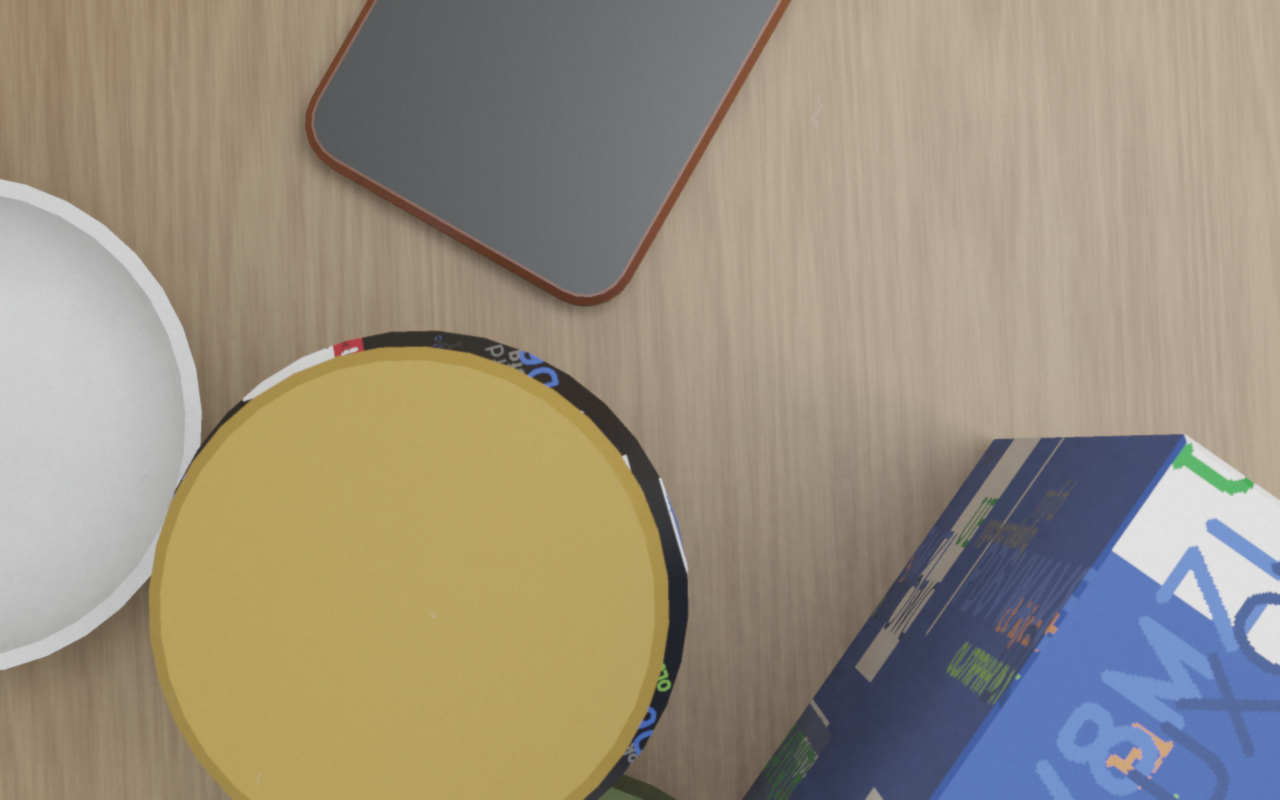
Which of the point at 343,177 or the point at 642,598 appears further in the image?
the point at 343,177

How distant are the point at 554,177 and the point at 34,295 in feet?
0.34

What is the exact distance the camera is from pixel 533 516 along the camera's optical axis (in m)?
0.33

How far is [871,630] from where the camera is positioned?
454 millimetres

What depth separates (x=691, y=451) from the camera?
47.0 cm

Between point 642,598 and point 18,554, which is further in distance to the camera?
point 18,554

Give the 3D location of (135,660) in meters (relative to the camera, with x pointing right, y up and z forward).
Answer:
(-0.100, -0.052, 0.469)

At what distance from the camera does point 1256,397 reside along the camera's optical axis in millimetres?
470

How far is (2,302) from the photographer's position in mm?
466

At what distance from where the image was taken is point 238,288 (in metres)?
0.47

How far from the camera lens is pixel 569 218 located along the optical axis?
463mm

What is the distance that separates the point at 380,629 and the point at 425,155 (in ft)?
0.50

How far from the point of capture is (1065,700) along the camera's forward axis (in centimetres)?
30.5

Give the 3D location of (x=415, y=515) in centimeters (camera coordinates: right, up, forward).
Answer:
(-3.2, -1.6, 33.4)

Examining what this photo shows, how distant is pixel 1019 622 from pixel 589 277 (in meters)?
0.16

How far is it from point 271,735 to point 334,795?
1.2 centimetres

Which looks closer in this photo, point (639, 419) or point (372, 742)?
point (372, 742)

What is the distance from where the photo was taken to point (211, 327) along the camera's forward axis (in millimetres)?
470

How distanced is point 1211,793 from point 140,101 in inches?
10.43

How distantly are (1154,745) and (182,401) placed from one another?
0.21m

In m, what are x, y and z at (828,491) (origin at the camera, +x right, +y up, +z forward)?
(0.038, -0.018, 0.470)
